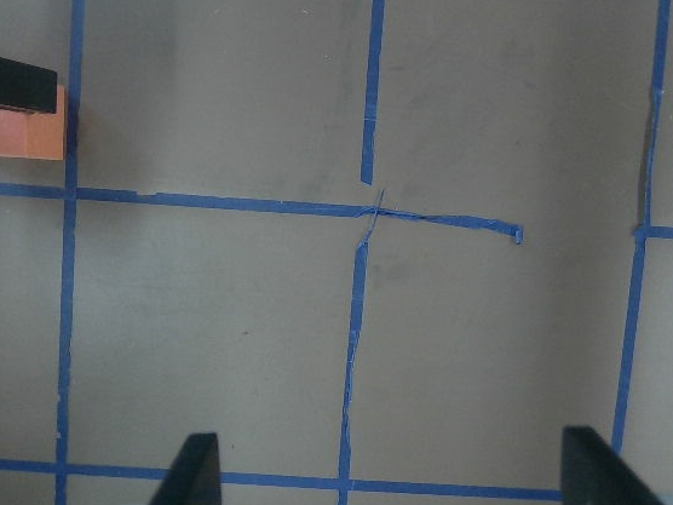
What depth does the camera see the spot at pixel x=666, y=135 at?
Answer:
roughly 46.9 cm
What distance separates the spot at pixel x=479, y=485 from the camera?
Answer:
roughly 49.6 cm
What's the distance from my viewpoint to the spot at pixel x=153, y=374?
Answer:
roughly 48.5 cm
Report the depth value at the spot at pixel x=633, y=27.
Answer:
roughly 46.0 cm
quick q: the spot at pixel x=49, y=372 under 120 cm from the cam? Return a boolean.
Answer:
true
